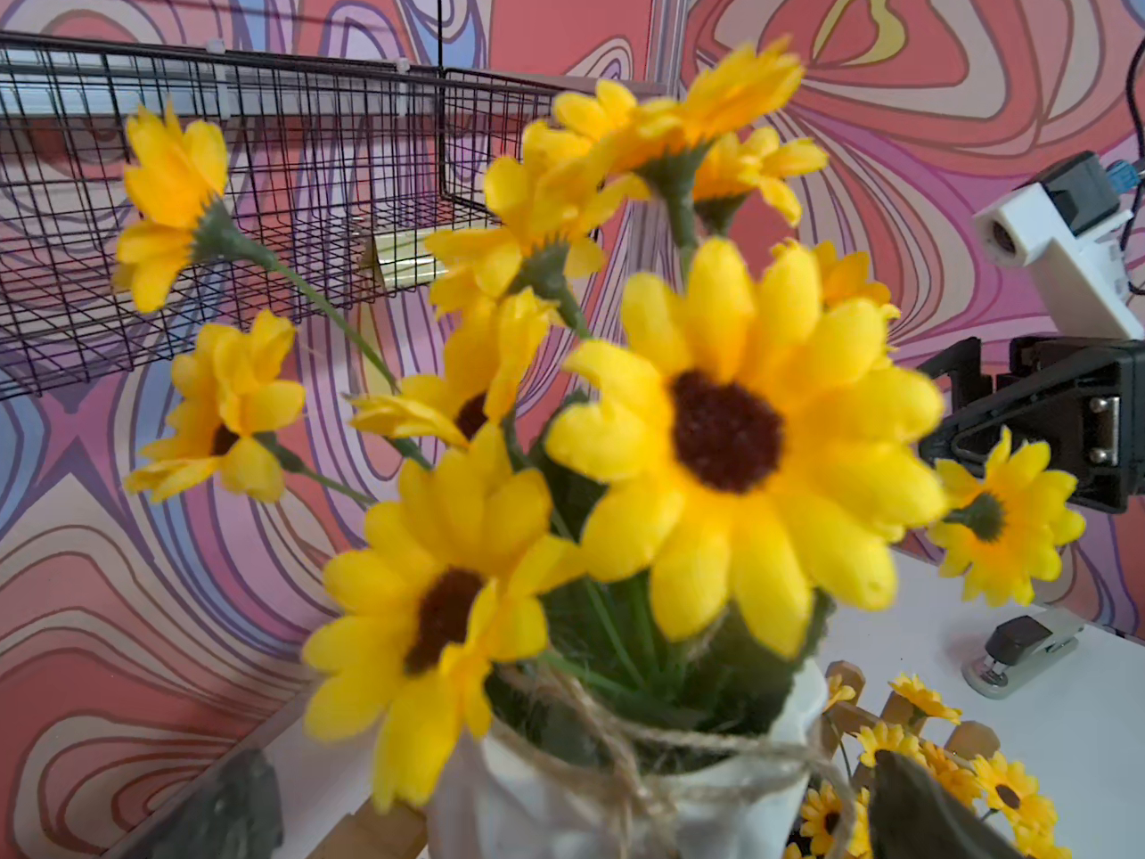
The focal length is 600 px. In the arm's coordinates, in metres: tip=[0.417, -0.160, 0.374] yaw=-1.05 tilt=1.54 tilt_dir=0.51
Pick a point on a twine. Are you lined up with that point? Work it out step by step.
Twine: pixel (628, 783)
Spot straight below the gripper: (562, 791)
Gap right in the image ≈ 0.011 m
Gap up in the image ≈ -0.002 m
Image right, in the arm's axes = (cos(yaw), sin(yaw)) = (cos(-1.05), sin(-1.05)) = (0.498, -0.867)
Image up, in the arm's axes = (-sin(yaw), cos(yaw)) = (0.867, 0.498)
Move = gap right × image right + gap up × image up = 0.011 × (0.498, -0.867) + (-0.002) × (0.867, 0.498) = (0.004, -0.011) m
Target = tip + move = (0.417, -0.160) + (0.004, -0.011) = (0.421, -0.171) m
Length of the move = √(0.004² + (-0.011)²) = 0.012 m
Lined up (within 0.02 m)? 0.012 < 0.02, so yes
